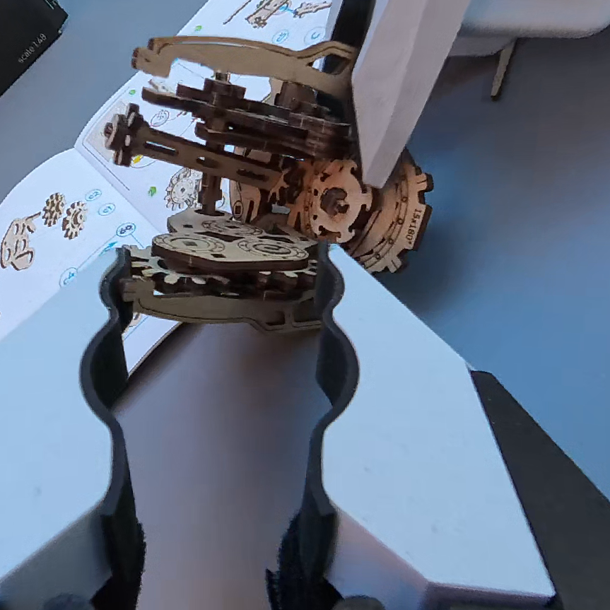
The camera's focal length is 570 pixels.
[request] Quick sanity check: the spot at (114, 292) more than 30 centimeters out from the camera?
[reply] no
